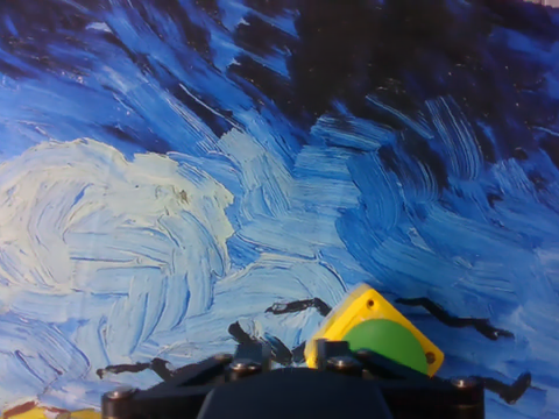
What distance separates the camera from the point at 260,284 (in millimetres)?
399

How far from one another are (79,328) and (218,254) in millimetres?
117

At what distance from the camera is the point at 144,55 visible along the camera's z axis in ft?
1.34

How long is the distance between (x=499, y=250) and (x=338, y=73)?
0.596 feet

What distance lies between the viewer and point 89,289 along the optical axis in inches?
15.94

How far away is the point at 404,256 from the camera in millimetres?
395

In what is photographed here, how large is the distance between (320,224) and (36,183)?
218 mm

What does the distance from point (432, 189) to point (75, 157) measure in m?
0.27

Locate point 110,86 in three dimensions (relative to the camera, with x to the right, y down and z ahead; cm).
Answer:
(-12.9, -9.4, 40.9)

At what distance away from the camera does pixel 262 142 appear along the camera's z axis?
40.2cm

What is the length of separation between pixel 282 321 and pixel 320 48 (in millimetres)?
211

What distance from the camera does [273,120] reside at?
403mm

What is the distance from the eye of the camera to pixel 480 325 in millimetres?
391

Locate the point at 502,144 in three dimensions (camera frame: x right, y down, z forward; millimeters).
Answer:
(170, -49, 394)

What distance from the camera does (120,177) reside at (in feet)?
1.33

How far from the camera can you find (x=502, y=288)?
0.39 m

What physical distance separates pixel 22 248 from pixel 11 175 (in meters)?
0.06

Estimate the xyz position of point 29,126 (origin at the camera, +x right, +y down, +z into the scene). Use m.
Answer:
(-0.190, -0.063, 0.411)
